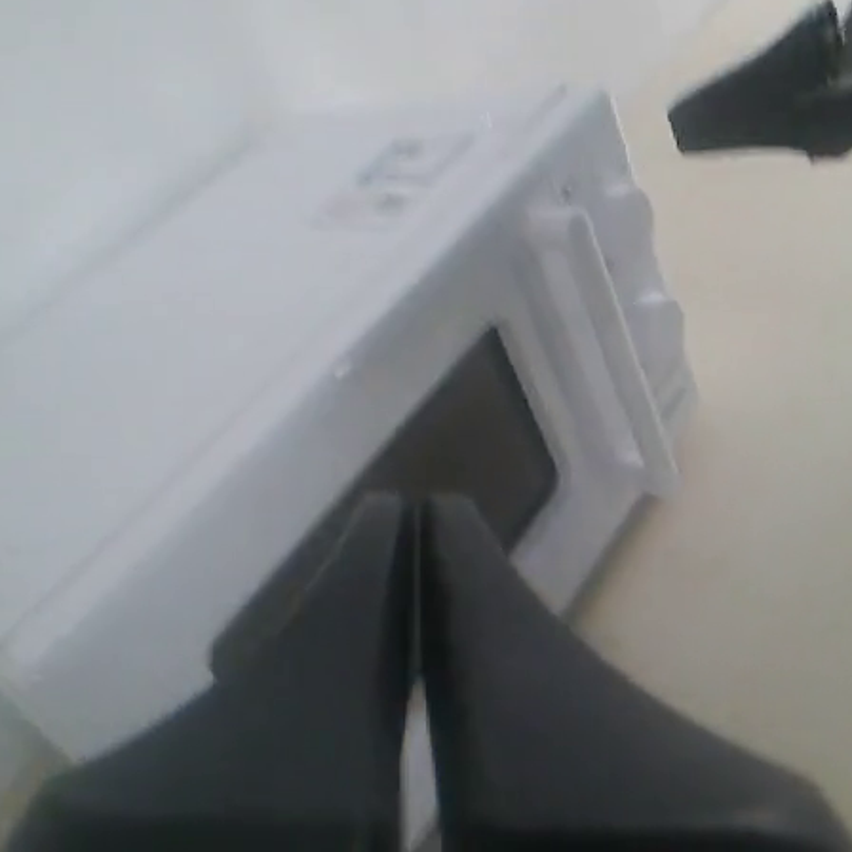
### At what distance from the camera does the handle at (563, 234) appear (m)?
The depth is 0.47m.

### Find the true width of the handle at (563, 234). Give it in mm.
31mm or so.

